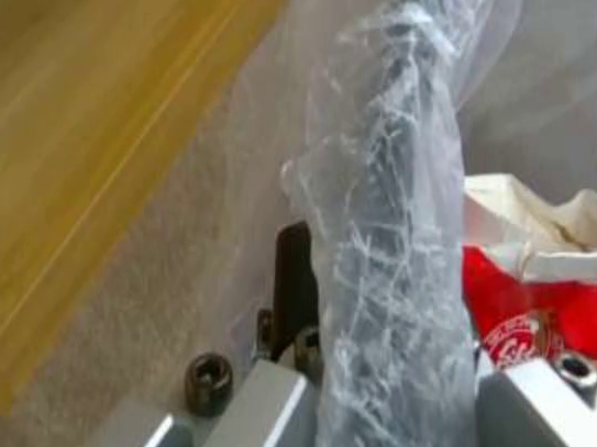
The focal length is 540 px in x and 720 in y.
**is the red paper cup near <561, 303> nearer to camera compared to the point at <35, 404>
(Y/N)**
Y.

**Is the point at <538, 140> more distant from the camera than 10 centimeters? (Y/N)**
Y.

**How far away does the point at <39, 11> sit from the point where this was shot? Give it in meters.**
0.601 meters.

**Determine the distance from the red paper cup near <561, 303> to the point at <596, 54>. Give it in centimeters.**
8.1 centimeters.

